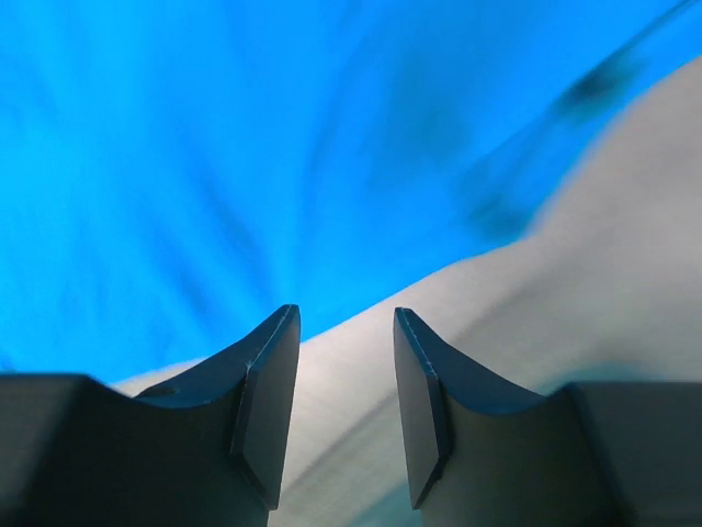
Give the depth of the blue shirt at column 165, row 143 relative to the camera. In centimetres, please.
19.1 centimeters
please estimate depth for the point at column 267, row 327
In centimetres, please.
11.7 centimeters
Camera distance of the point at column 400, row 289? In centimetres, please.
22.1 centimeters
